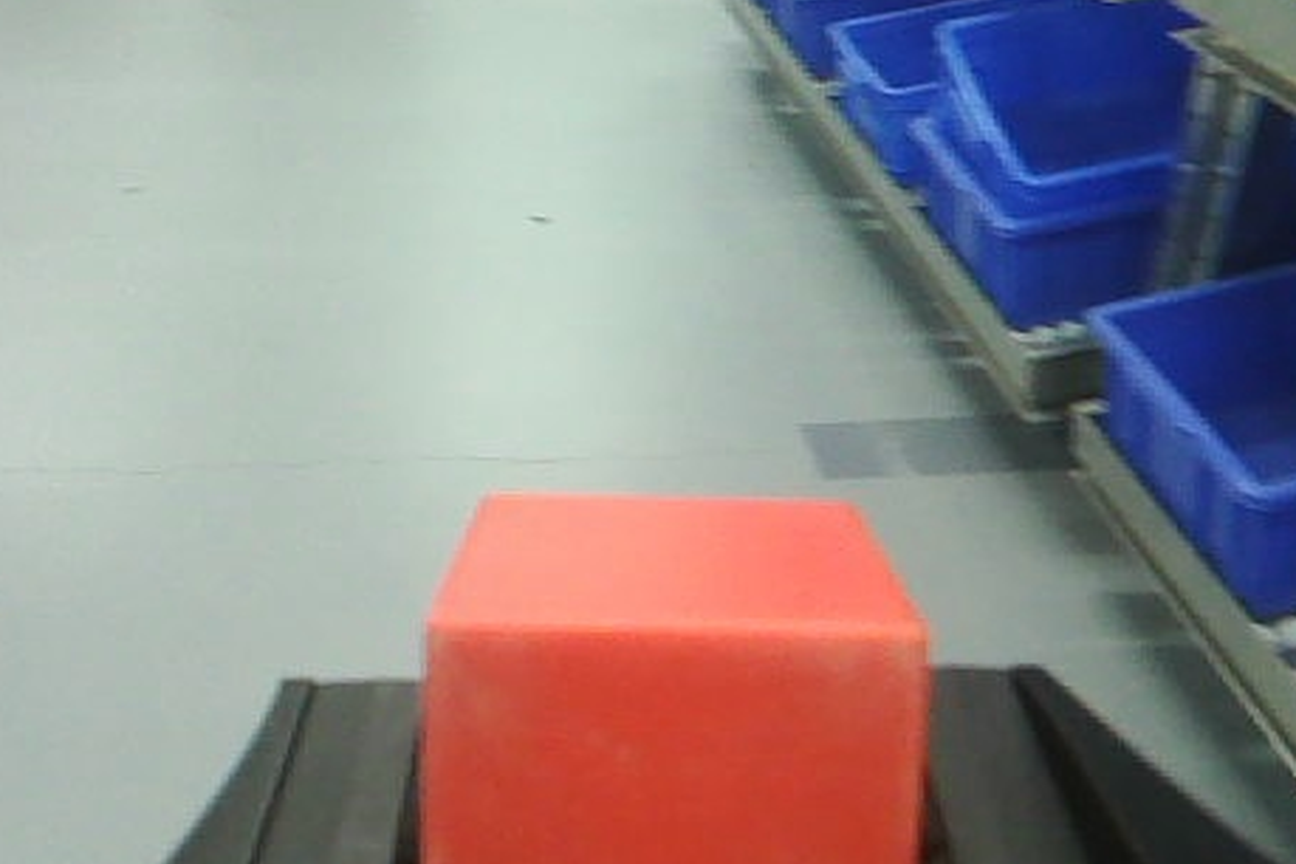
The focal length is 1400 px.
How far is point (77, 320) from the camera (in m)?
2.132
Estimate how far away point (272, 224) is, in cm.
242.3
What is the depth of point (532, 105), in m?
2.926
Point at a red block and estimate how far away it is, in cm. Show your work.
Location: (679, 684)
Opposite edges: (421, 784), (918, 794)
Apparent size = √((918 − 421)² + (794 − 784)²) = 497 px
True size ≈ 3.5 cm
Distance from the camera = focal length × true size ÷ apparent size = 1400 × 3.5 ÷ 497 = 9.9 cm
